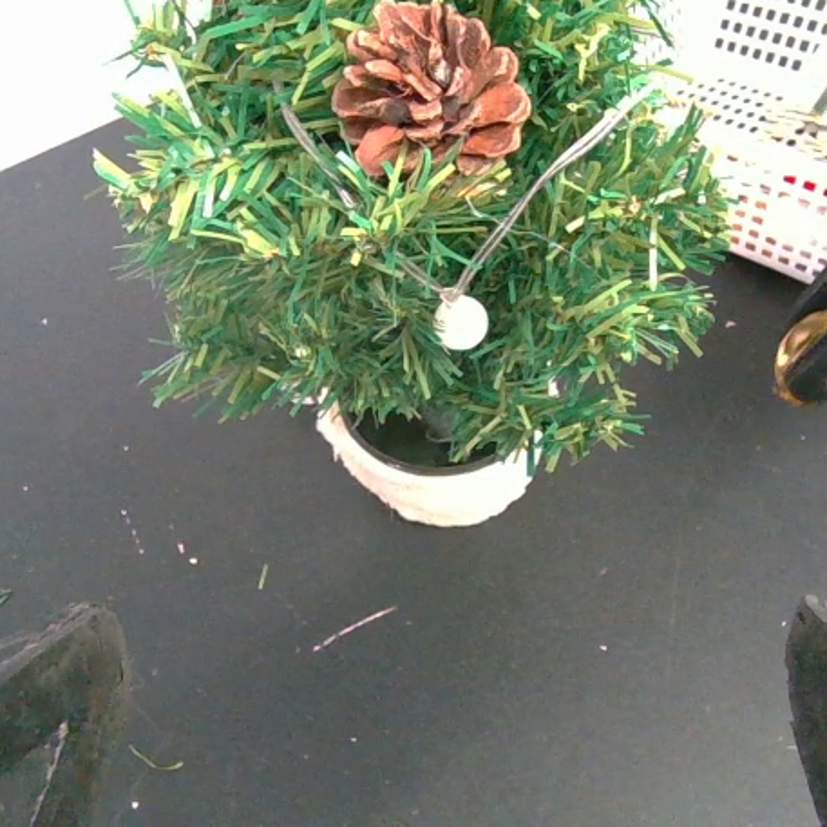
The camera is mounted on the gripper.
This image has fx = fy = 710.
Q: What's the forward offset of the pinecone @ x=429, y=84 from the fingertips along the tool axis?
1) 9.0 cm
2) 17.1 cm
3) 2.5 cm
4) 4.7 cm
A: 1
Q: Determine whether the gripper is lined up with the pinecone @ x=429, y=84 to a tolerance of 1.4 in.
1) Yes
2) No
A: 2
